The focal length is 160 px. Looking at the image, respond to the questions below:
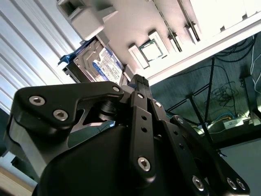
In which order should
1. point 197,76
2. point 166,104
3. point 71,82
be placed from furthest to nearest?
point 166,104 > point 197,76 > point 71,82

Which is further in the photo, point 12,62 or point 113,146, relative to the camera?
point 12,62

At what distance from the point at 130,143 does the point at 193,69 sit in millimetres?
1261

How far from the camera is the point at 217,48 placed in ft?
1.08

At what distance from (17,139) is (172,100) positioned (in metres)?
1.36

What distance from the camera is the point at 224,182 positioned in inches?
3.10

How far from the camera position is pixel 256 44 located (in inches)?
43.56

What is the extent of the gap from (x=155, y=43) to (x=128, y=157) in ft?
0.93

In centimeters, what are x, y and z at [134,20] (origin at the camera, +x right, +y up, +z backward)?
(0.9, 14.6, -30.4)

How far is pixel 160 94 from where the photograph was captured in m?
1.35

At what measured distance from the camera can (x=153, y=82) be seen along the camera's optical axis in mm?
378

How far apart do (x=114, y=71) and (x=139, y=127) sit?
8.47 inches

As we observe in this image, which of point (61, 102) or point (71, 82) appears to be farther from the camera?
point (71, 82)

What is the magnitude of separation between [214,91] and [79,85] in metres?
1.41

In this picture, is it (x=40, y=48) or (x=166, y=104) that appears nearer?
(x=40, y=48)

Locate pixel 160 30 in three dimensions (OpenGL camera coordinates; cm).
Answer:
(5.8, 12.9, -31.1)

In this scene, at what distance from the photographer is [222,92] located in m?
1.31

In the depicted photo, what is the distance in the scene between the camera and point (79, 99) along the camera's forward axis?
0.284ft

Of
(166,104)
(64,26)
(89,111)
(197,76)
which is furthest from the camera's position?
(166,104)

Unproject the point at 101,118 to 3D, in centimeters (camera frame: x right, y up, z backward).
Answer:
(-1.9, -1.5, -11.0)

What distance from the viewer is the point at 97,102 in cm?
10.0

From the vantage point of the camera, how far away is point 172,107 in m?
1.33

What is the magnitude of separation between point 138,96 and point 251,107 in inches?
63.12
